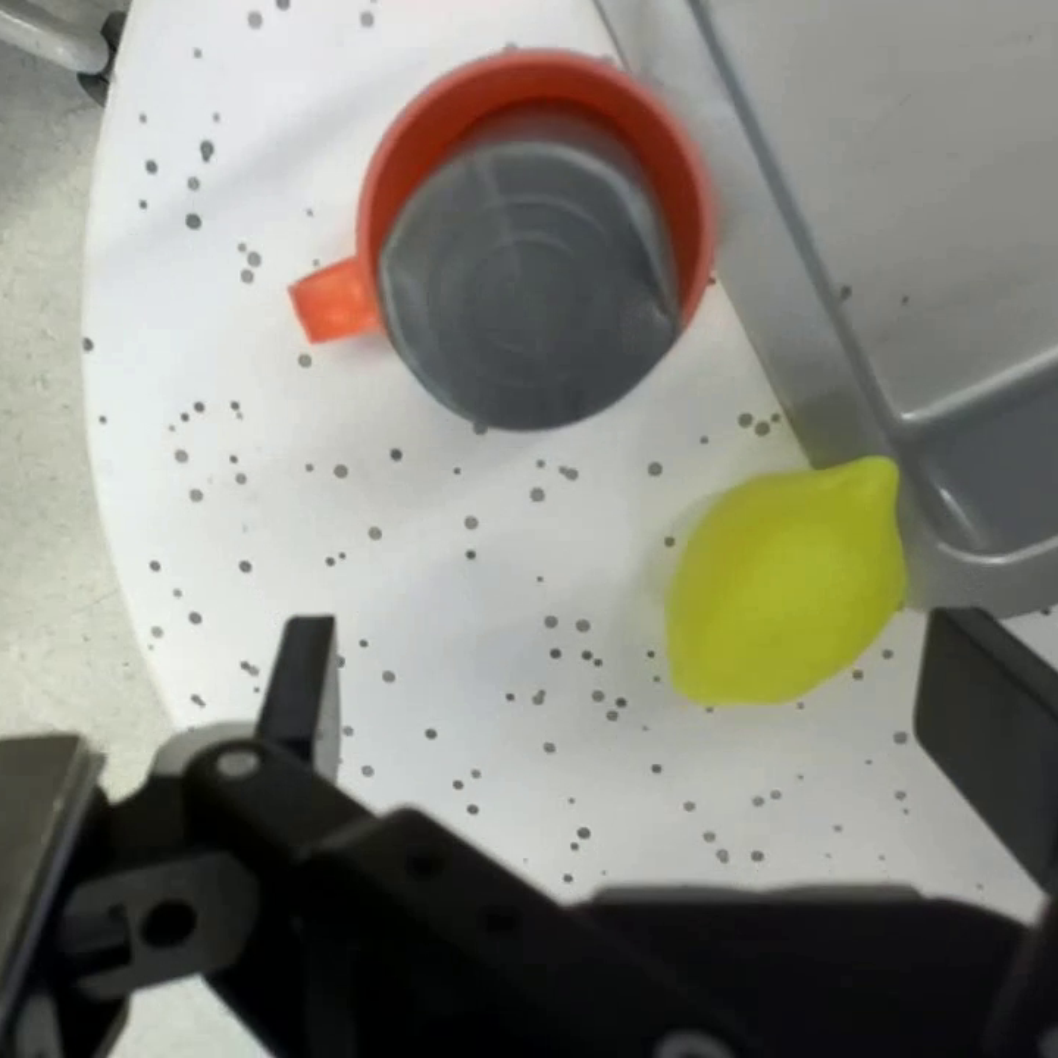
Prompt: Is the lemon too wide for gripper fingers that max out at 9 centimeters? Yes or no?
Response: No.

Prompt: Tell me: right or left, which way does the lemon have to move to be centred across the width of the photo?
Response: left

